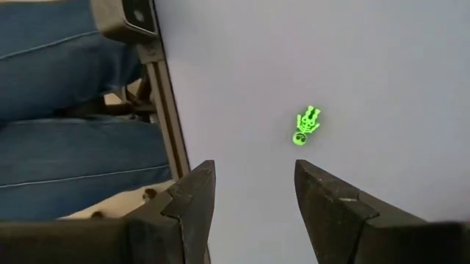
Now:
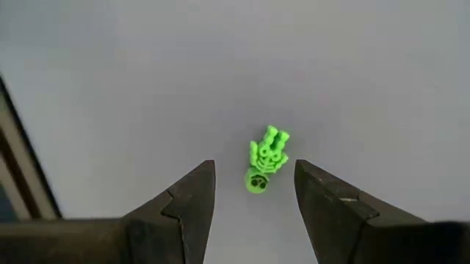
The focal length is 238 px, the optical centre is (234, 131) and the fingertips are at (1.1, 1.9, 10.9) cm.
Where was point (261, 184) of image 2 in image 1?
[302, 139]
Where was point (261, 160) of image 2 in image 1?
[302, 125]
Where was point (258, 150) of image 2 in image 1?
[301, 119]
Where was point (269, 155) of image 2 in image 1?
[307, 121]
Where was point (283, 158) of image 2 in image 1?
[316, 124]
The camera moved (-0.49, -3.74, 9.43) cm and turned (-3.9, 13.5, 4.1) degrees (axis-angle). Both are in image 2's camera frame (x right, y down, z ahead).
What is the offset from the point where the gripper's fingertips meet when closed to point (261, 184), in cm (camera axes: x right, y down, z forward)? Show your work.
In image 1: (302, 139)
Lens distortion: small
Without the rotation = (302, 139) rotated by (3.9, -13.5, -4.1) degrees = (244, 120)
Parallax in y = 120 - 184 = -64 px
Pixels from centre = 120 - 131 = -11 px
Depth = (focal length × move down - pixels from centre × move ahead) / parallax = (238 × (-3.74) - (-11) × 9.43) / (-64) = (-890.12 - (-103.73)) / (-64) = -786.39 / (-64) = 12.3 cm
Right of the camera = (x - centre x) × depth / focal length = (261 - 234) × 12.3 / 238 = 1.4 cm
Down from the camera = (y - centre y) × depth / focal length = (184 - 131) × 12.3 / 238 = 2.7 cm
From the fingertips = (right, down, depth) - fingertips = (1.4, 2.7, 12.3) - (1.1, 1.9, 10.9) = (0.3, 0.8, 1.4) cm
Between the fingers? maybe
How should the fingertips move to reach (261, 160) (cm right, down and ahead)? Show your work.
In image 1: (302, 125)
Lens distortion: small
Without the rotation = (302, 125) rotated by (3.9, -13.5, -4.1) degrees = (243, 106)
Parallax in y = 106 - 160 = -54 px
Pixels from centre = 106 - 131 = -25 px
Depth = (focal length × move down - pixels from centre × move ahead) / parallax = (238 × (-3.74) - (-25) × 9.43) / (-54) = (-890.12 - (-235.75)) / (-54) = -654.37 / (-54) = 12.1 cm
Right of the camera = (x - centre x) × depth / focal length = (261 - 234) × 12.1 / 238 = 1.4 cm
Down from the camera = (y - centre y) × depth / focal length = (160 - 131) × 12.1 / 238 = 1.5 cm
From the fingertips = (right, down, depth) - fingertips = (1.4, 1.5, 12.1) - (1.1, 1.9, 10.9) = (0.3, -0.4, 1.2) cm
Between the fingers? maybe
